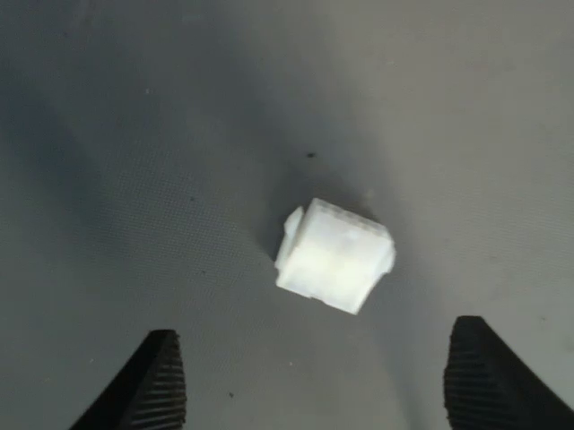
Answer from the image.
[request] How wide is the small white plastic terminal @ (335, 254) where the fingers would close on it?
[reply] Around 0.031 meters.
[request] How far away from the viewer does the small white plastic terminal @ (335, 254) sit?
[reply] Around 0.152 meters.
